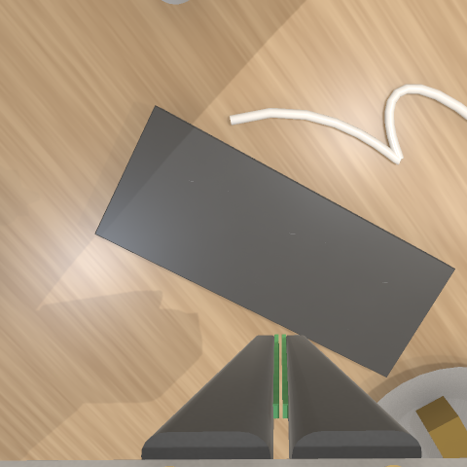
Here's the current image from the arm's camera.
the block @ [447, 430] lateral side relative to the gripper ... right
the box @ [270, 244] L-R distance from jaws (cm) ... left by 0.6
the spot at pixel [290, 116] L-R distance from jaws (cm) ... right by 0.8
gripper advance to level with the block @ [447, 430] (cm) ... 14.1
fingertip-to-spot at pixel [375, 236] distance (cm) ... 17.7
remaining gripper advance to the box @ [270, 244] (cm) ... 15.9
